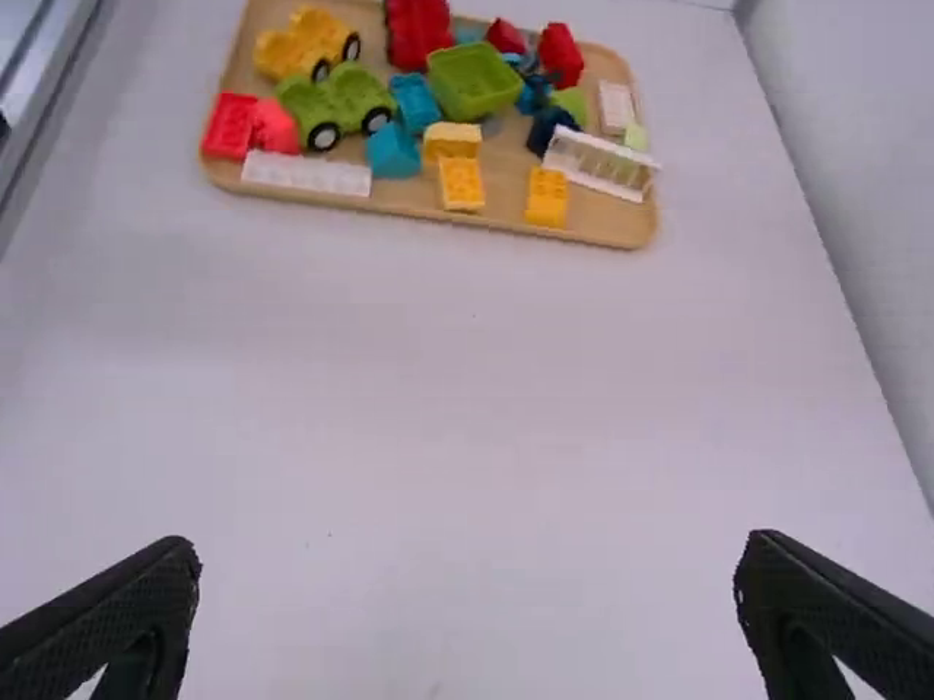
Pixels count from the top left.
- the yellow studded block at pixel (x=461, y=185) grip opening: 3.2cm
